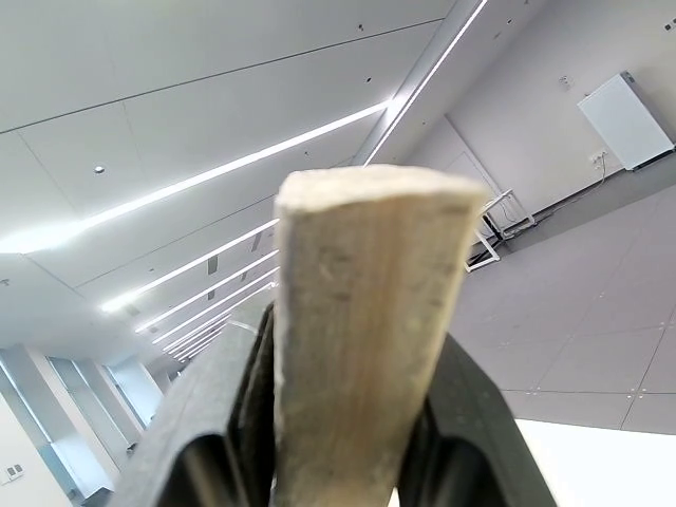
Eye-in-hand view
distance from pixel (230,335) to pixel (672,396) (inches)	69.0
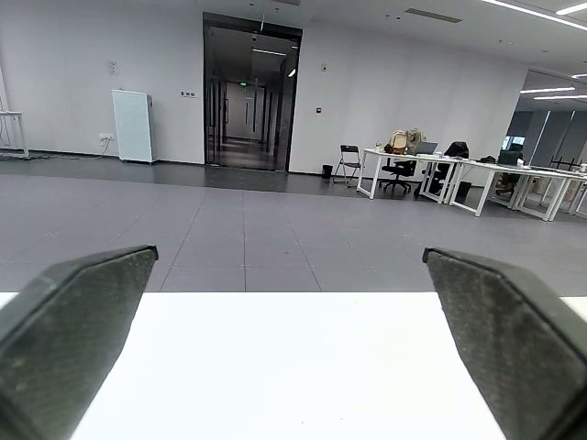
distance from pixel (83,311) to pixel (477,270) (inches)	3.7
